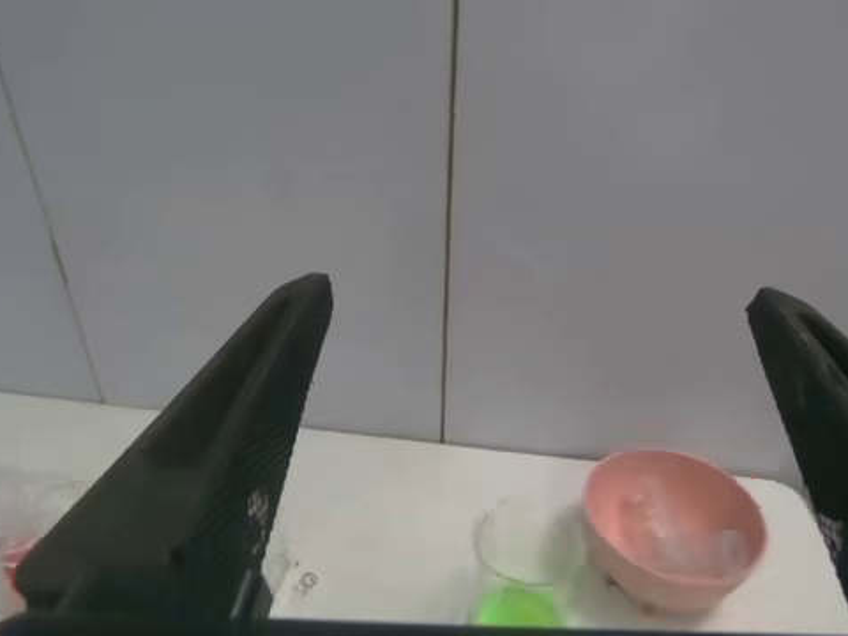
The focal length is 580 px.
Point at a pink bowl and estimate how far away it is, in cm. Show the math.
Location: (705, 509)
Edges: (589, 530), (765, 530)
Span in pixels = 765 - 589 = 176 px
True span ~ 14.8 cm
Distance from the camera = focal length * true span / span in pixels = 580 * 14.8 / 176 = 48.8 cm
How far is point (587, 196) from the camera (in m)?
0.497
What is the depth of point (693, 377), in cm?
57.1
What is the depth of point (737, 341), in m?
0.549
